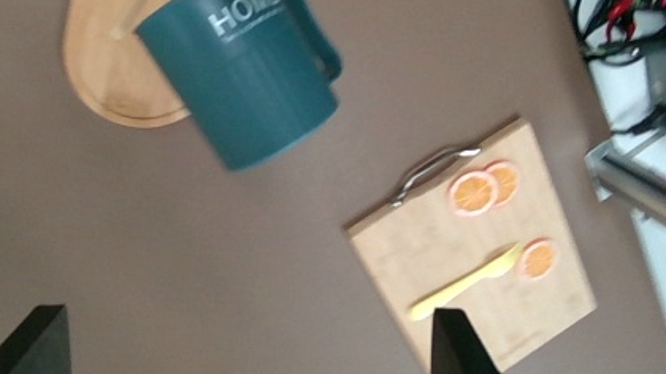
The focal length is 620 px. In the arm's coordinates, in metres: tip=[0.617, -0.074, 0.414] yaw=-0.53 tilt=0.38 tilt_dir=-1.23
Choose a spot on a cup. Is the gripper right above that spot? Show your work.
Cup: pixel (243, 49)
Going straight down, the gripper lands at: (137, 40)
Offset right in the image ≈ 0.039 m
Offset up in the image ≈ 0.040 m
Image right, in the arm's axes = (cos(yaw), sin(yaw)) = (cos(-0.53), sin(-0.53)) = (0.863, -0.506)
Image up, in the arm's axes = (-sin(yaw), cos(yaw)) = (0.506, 0.863)
Move = offset right × image right + offset up × image up = 0.039 × (0.863, -0.506) + 0.040 × (0.506, 0.863) = (0.054, 0.015) m
Target = tip + move = (0.617, -0.074) + (0.054, 0.015) = (0.671, -0.059) m
Distance to move = √(0.054² + 0.015²) = 0.056 m
Lined up (within 0.02 m)? 0.056 ≥ 0.02, so no
